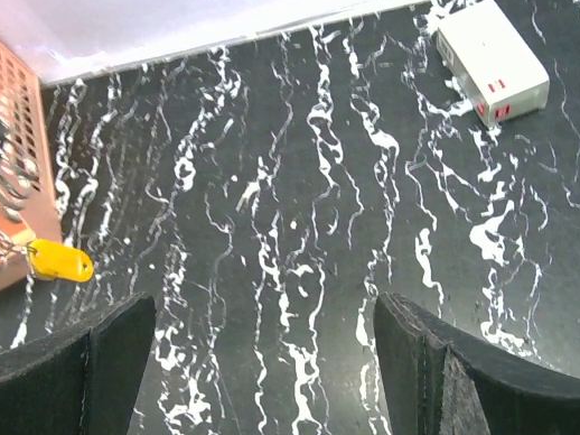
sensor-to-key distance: 472 millimetres
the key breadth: 40 millimetres
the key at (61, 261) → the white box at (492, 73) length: 465 millimetres
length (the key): 70 millimetres
